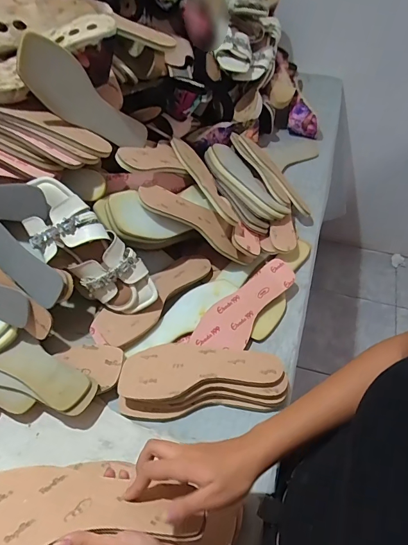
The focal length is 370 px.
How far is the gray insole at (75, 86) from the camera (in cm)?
58.3
